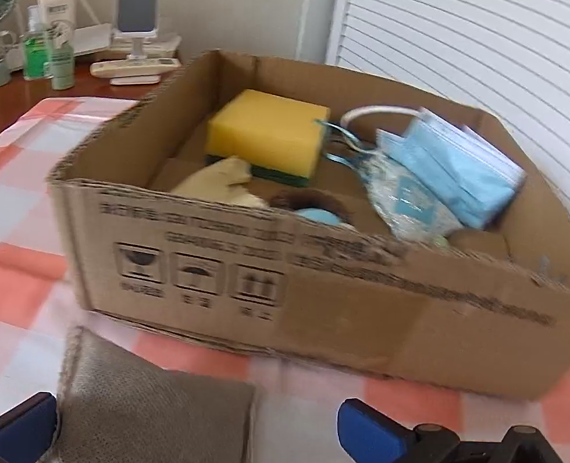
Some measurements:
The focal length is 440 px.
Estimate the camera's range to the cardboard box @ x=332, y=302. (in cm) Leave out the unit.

16.6

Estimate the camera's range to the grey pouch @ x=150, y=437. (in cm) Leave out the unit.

12.9

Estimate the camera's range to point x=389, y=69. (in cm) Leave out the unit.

72.0

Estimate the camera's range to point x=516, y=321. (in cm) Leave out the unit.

15.9

